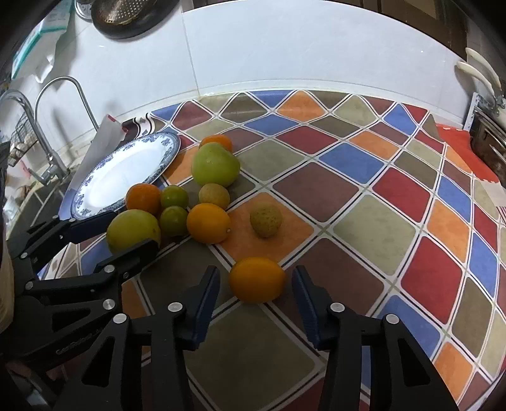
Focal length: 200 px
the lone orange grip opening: 36 mm
